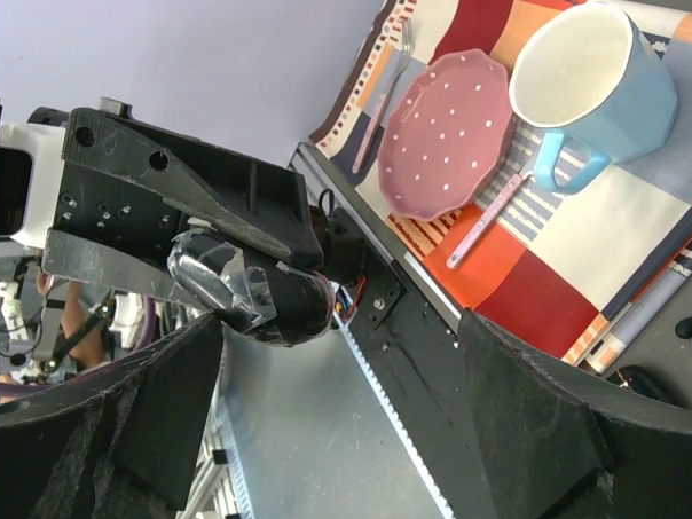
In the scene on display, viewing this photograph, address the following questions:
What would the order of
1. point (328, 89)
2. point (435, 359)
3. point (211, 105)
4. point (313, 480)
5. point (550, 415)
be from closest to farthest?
point (550, 415), point (435, 359), point (313, 480), point (211, 105), point (328, 89)

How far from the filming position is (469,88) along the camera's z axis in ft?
1.611

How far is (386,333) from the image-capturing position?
0.536 meters

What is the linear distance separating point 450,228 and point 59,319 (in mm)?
689

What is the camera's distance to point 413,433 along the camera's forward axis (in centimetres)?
47.3

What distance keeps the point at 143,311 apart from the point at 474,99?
120.3 centimetres

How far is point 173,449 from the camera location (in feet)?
0.344

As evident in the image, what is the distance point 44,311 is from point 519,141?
0.782 metres

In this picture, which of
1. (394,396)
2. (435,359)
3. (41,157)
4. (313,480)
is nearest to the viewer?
(41,157)

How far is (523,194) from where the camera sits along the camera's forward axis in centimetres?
42.4

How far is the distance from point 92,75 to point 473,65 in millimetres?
510

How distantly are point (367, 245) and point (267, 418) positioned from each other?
33.9 centimetres

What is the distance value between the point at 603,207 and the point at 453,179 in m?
0.164

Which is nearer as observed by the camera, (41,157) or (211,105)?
(41,157)

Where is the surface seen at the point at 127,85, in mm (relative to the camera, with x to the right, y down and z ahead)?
(-313, -250, 644)

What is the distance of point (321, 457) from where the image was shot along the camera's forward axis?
1.934 ft

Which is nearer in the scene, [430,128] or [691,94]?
[691,94]

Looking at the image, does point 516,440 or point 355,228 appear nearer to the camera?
point 516,440

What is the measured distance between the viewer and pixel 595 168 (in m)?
0.328

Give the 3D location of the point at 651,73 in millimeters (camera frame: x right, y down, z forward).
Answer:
(192, -117, 276)

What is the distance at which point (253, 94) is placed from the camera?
718 millimetres

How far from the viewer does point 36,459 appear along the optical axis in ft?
0.193

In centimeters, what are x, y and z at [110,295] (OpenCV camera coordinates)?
(-71.2, 10.8, 136.0)
